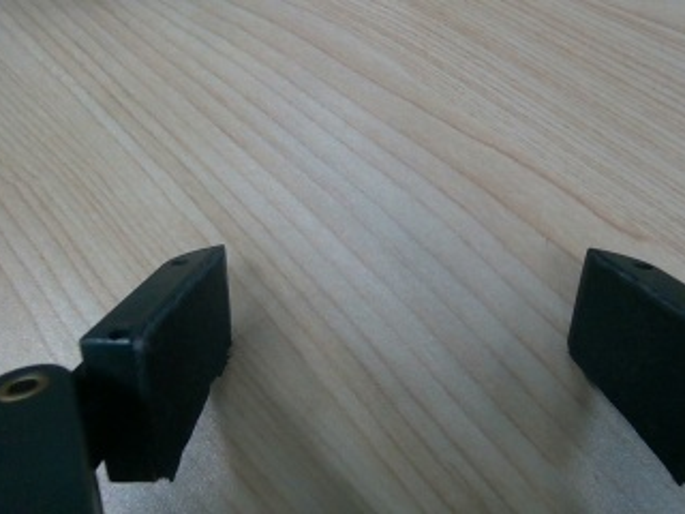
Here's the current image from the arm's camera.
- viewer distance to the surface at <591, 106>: 0.134m
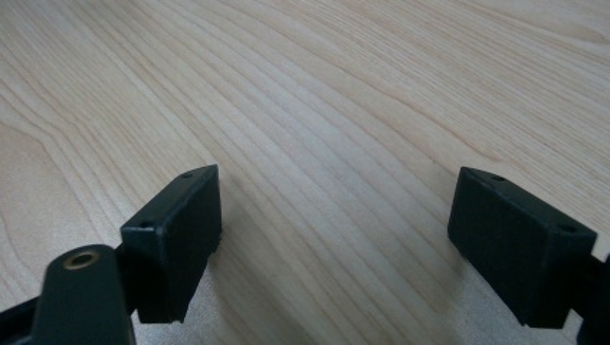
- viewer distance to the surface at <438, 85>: 0.132m
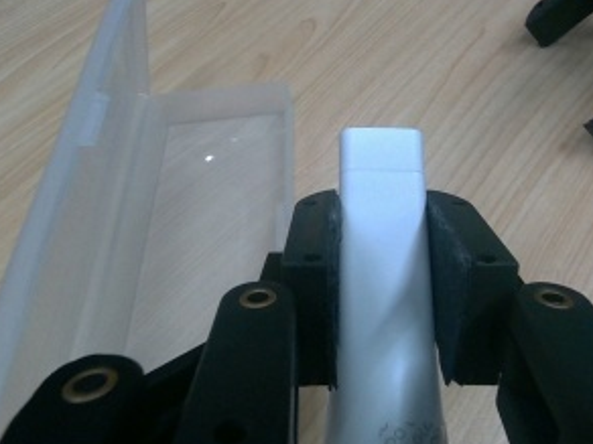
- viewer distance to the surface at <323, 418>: 0.157m
